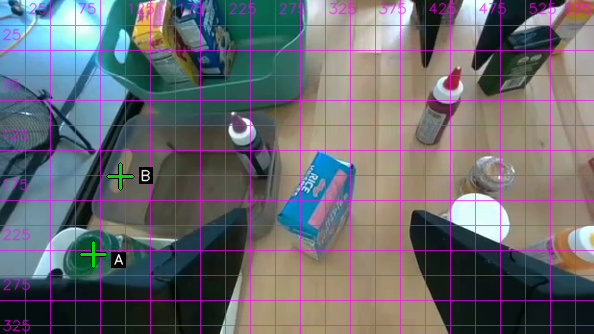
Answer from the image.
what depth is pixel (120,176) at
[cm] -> The camera is 36.8 cm from pixel (120,176).
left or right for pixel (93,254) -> Left, no doubt.
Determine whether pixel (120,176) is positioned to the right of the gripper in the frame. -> No.
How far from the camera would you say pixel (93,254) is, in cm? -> Roughly 26.6 cm from the viewpoint.
